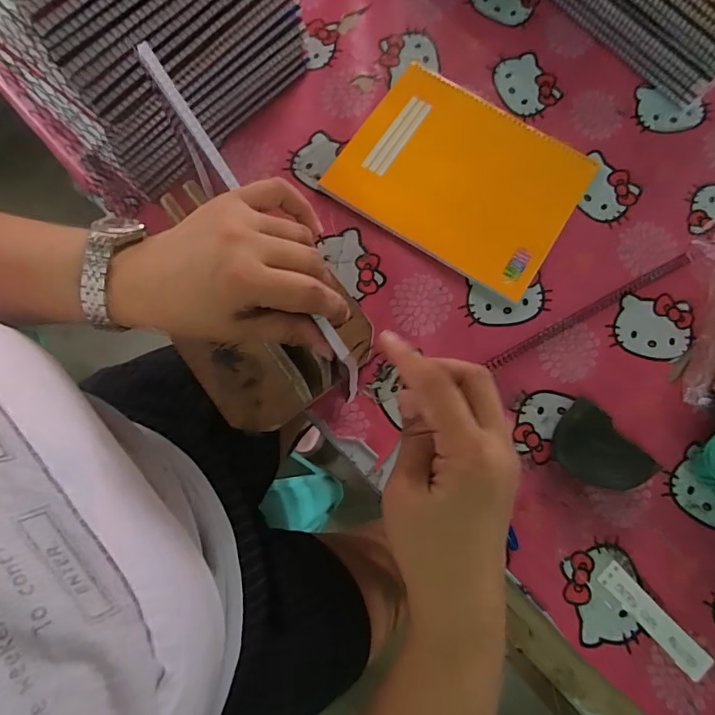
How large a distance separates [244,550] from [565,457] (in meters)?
0.293

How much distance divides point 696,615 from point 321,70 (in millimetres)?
677

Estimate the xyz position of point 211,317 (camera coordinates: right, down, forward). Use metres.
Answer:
(-0.079, -0.022, 0.255)

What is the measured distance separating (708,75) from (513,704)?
1082 mm

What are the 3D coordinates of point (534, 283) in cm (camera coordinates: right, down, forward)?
(18.5, -7.8, 49.5)

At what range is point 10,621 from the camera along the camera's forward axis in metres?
0.167

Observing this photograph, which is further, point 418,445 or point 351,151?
point 351,151

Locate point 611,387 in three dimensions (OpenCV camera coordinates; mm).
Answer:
(252, 29, 470)

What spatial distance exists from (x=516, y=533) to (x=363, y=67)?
0.531 meters

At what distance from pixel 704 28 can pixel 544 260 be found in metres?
0.272

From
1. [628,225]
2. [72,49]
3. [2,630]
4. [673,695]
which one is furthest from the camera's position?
[628,225]

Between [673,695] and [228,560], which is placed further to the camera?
[673,695]

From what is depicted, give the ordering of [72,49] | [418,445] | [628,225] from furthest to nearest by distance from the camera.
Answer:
[628,225] → [72,49] → [418,445]

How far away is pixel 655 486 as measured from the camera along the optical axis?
1.465 ft

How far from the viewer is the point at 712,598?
424 mm

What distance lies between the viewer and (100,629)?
18.2 cm

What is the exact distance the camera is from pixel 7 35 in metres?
0.320

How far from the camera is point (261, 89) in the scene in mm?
516

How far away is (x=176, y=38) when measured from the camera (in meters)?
0.407

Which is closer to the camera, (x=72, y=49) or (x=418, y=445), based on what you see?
(x=418, y=445)

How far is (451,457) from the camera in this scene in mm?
222

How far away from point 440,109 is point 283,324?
0.401 m

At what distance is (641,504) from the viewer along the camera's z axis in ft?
1.451
